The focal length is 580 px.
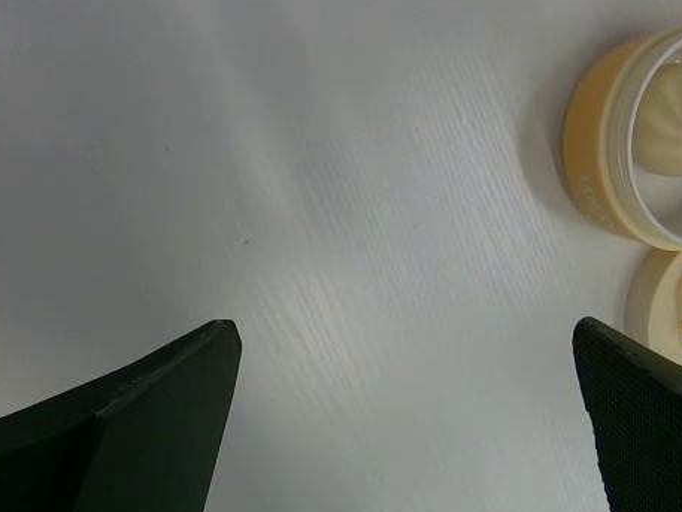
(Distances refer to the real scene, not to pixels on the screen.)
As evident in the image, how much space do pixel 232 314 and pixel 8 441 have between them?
8.32 inches

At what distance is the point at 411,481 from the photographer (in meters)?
0.327

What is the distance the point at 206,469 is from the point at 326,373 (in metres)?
0.175

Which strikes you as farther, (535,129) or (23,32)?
(535,129)

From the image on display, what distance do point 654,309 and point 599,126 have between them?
0.123 m

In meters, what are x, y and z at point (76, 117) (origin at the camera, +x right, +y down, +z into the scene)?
(-0.113, -0.060, 0.261)

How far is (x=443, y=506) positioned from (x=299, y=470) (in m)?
0.091

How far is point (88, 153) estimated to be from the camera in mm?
264

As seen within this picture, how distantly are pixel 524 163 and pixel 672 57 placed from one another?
0.089m

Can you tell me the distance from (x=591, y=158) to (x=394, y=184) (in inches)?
3.96

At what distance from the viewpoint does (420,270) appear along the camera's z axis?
0.307 metres

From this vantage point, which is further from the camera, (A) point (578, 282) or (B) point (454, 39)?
(A) point (578, 282)

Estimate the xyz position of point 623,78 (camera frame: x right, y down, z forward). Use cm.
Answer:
(13.7, -8.7, 27.1)

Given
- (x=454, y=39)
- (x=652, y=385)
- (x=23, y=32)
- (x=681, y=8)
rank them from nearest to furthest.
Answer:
(x=652, y=385)
(x=23, y=32)
(x=454, y=39)
(x=681, y=8)

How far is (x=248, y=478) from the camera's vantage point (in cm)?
30.5

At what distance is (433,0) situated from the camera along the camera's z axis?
28.4 cm

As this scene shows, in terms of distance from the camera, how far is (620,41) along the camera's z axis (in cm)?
31.0

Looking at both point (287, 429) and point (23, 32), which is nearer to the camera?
point (23, 32)

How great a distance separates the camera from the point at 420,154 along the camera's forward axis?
29.6 cm

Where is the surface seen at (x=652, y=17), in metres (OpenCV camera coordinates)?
(0.176, -0.135, 0.312)

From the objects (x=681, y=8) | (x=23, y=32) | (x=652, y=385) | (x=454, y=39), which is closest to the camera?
(x=652, y=385)

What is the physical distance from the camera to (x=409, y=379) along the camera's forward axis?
0.316 meters

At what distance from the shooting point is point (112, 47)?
0.850 ft
